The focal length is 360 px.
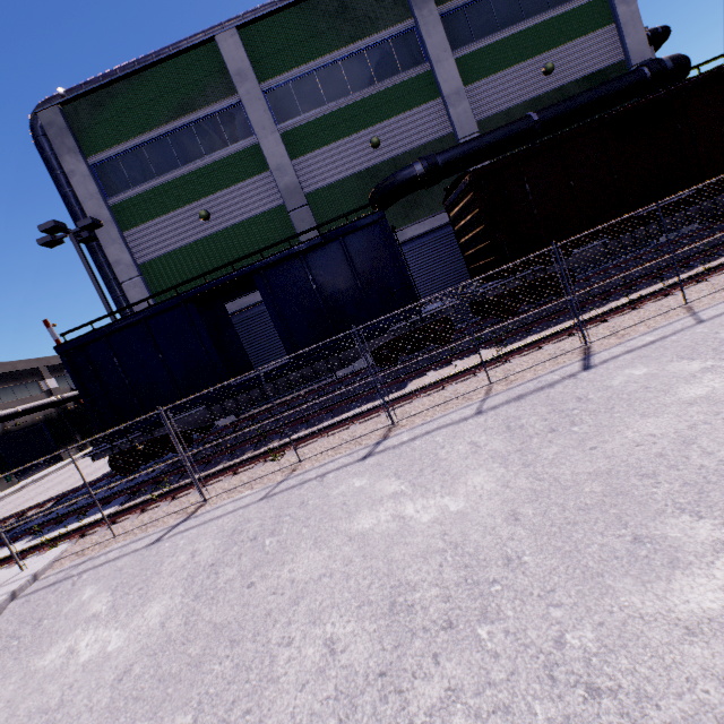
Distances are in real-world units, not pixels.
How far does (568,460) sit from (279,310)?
9.08 m

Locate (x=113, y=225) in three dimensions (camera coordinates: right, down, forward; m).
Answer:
(-10.69, -5.87, 15.59)

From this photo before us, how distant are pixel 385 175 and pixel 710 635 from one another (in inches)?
665

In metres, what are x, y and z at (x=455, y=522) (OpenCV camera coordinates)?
(1.10, 1.89, 4.27)

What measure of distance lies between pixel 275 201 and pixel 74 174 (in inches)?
332

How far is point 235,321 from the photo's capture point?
1669cm

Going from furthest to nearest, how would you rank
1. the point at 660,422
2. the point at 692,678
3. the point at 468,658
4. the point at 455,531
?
the point at 660,422 → the point at 455,531 → the point at 468,658 → the point at 692,678

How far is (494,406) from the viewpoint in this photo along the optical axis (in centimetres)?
636

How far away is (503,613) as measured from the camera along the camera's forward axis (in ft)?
9.70

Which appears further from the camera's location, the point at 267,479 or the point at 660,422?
the point at 267,479

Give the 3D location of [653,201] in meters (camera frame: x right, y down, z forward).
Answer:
(11.47, -6.30, 14.25)

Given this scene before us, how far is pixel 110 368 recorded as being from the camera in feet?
37.6

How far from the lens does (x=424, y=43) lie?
15156mm

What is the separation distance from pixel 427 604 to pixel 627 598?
62.6 inches

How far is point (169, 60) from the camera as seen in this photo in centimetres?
1507

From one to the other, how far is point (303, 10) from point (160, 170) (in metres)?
8.93

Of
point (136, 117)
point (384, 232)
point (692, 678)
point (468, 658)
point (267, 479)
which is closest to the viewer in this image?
point (692, 678)

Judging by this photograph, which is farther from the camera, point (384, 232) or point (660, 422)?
point (384, 232)

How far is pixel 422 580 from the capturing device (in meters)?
3.62

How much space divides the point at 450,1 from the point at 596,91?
7.13 m

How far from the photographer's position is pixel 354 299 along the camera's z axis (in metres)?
11.5

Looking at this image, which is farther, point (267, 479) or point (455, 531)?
point (267, 479)

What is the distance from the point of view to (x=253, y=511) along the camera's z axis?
20.2 feet
